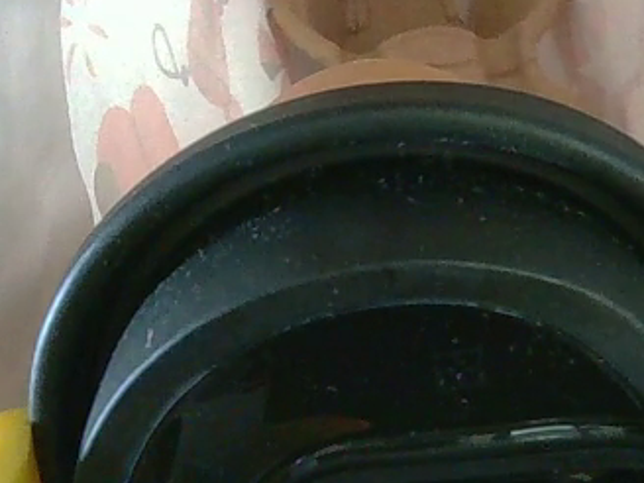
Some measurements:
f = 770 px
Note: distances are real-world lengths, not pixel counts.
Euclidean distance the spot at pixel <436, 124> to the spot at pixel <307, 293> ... 2 cm
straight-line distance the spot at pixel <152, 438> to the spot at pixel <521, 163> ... 4 cm
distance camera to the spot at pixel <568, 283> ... 7 cm
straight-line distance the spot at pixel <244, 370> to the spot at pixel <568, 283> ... 3 cm
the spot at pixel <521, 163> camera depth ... 8 cm
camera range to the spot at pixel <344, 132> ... 7 cm
